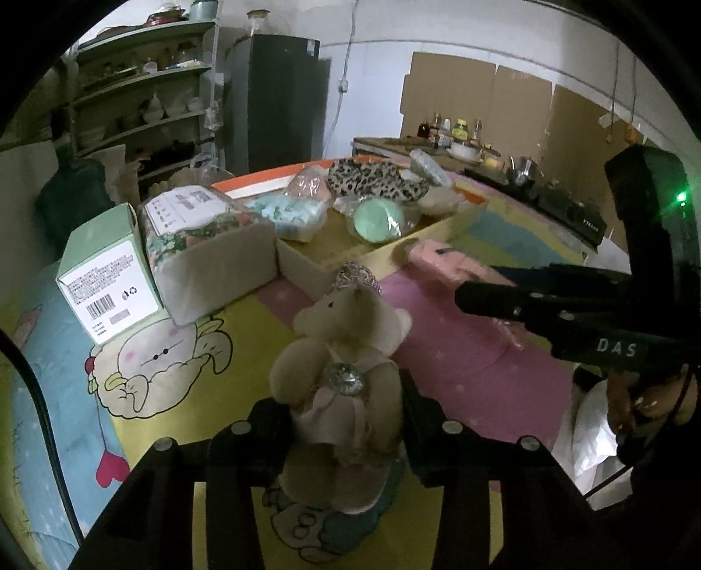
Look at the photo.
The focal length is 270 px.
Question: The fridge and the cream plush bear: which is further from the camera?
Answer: fridge

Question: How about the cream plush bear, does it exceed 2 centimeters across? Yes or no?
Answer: Yes.

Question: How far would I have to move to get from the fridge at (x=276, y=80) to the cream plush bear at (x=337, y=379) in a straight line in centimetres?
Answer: 202.7

